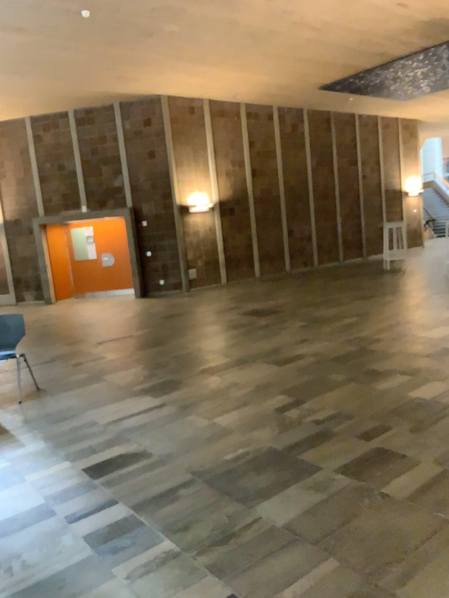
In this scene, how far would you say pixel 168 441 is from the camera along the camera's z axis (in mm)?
3574

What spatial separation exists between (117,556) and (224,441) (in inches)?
49.8

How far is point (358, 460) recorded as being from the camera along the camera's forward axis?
3.04 m

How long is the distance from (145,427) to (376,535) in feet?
6.66

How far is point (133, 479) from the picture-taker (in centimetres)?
307

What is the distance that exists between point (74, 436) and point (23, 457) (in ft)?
1.31

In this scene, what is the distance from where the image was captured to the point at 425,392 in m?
4.02

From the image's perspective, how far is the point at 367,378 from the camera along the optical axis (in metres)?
4.51

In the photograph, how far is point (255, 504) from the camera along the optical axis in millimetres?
2670

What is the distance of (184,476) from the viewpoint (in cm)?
304

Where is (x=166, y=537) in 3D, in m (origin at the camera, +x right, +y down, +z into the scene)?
(-0.29, 1.18, 2.45)

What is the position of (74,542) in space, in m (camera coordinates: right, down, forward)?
(-0.75, 1.21, 2.48)

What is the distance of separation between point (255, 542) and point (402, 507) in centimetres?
78

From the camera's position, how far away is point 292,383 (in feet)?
15.1

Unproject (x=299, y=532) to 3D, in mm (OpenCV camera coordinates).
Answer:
(353, 1125, 2395)

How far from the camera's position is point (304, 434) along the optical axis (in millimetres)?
3484
